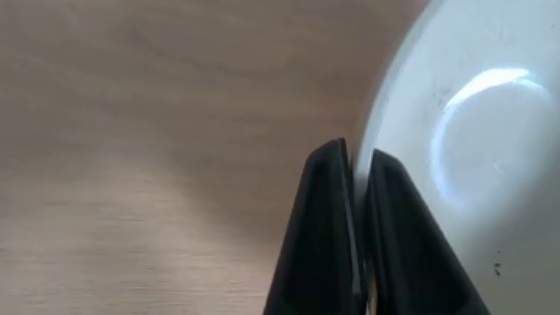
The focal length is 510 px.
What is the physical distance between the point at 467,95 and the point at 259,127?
0.075m

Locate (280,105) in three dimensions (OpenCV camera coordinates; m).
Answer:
(0.000, -0.019, 0.186)

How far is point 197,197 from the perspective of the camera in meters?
0.164

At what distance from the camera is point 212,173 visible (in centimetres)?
16.9

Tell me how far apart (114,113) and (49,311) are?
0.198ft

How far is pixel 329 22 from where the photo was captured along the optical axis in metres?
0.204

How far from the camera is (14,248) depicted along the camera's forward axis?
0.141 metres

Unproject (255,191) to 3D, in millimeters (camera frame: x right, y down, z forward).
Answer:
(-8, 12, 173)

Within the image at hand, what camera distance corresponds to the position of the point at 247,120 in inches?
7.04

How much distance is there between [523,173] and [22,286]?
171mm

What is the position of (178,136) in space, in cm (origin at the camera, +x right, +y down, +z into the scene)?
(-3.2, -0.6, 16.7)

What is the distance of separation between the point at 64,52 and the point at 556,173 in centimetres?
17.7

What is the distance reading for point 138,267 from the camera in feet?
0.497

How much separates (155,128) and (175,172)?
0.015 m

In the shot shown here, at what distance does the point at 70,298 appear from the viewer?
142 mm

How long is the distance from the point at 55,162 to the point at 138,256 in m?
0.036

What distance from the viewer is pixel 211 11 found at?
7.25 inches

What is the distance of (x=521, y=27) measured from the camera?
168mm
